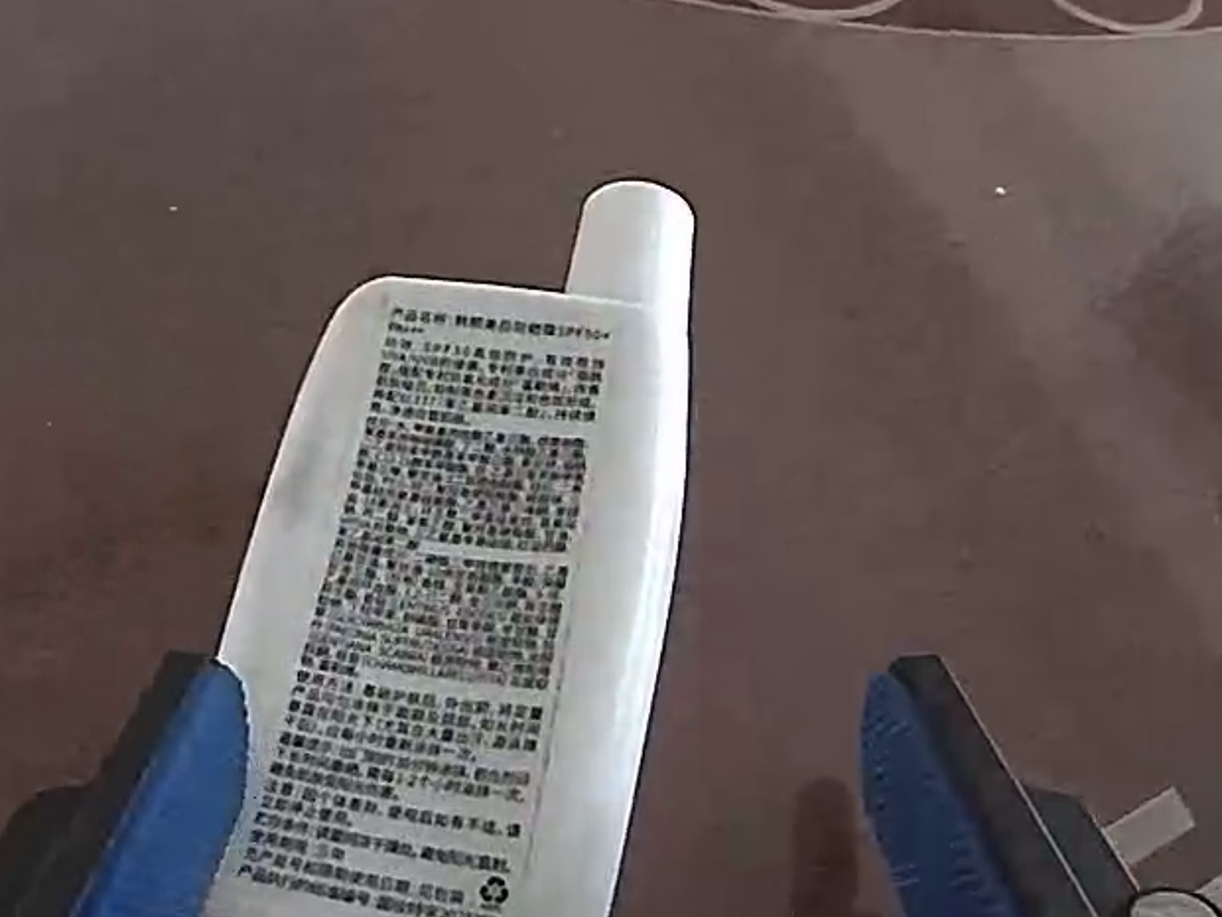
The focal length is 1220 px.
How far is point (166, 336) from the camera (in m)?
0.176
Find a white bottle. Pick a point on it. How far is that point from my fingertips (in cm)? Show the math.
Where the fingertips would meet: at (537, 685), depth: about 13.1 cm
White bottle: at (466, 598), depth: about 13.3 cm
Ahead = object depth - fingertip depth = 13.3 - 13.1 = 0.2 cm
Right of the fingertips: about -0.8 cm
Down from the fingertips: about -0.9 cm
Straight-line distance = sqrt(ahead^2 + right^2 + down^2) = sqrt(0.2^2 + (-0.8)^2 + (-0.9)^2) = 1.2 cm
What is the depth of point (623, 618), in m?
0.130
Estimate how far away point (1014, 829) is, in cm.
8.5
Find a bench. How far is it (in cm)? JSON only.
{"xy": [966, 263], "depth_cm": 17.8}
